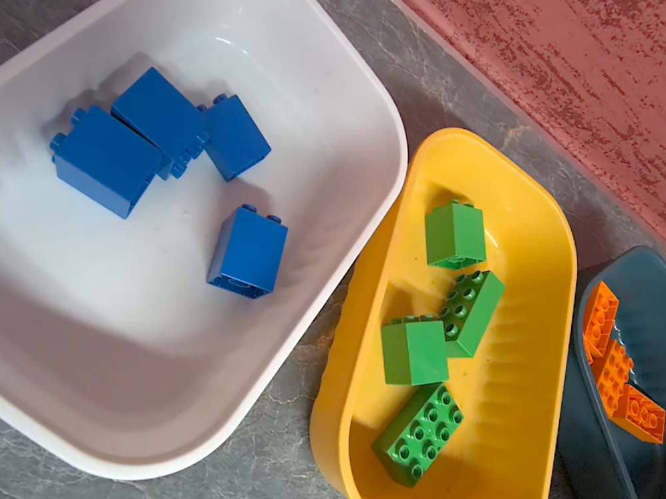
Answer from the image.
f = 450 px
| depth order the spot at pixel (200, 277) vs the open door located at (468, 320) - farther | Not in view |
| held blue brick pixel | No held blue brick in this image |
